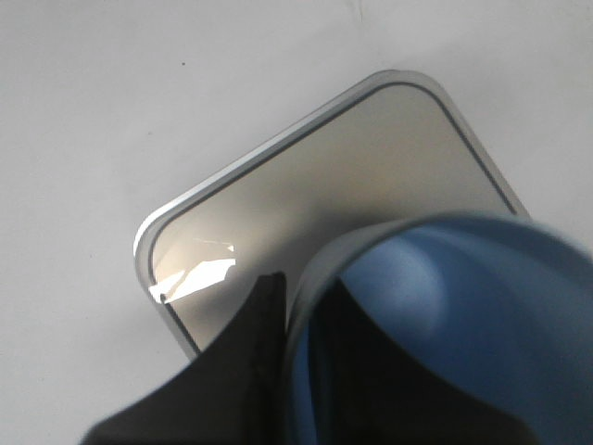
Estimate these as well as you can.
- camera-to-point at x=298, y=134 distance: 18 cm.
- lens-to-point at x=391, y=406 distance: 6 cm.
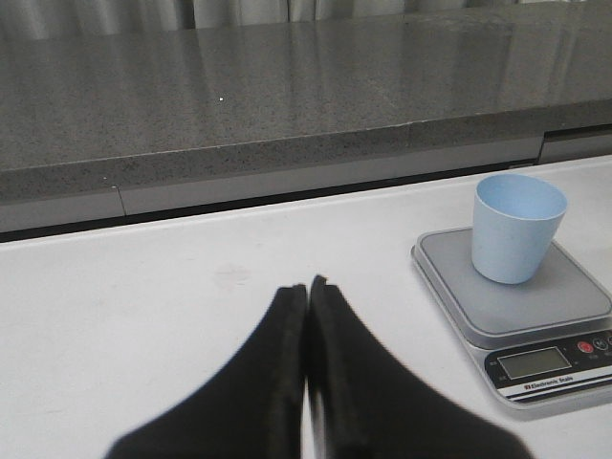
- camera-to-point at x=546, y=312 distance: 41 cm.
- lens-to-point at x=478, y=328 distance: 40 cm.
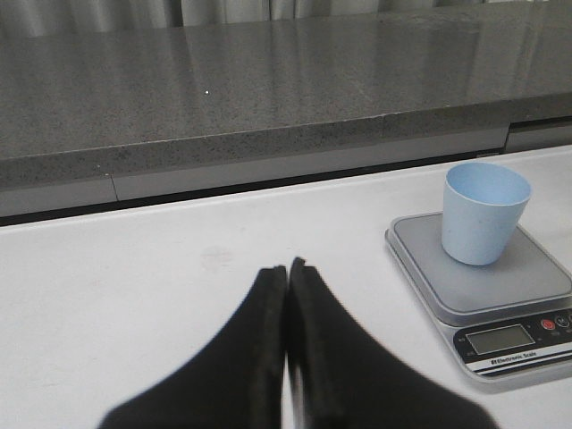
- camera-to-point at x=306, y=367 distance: 8 cm.
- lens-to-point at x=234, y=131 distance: 57 cm.
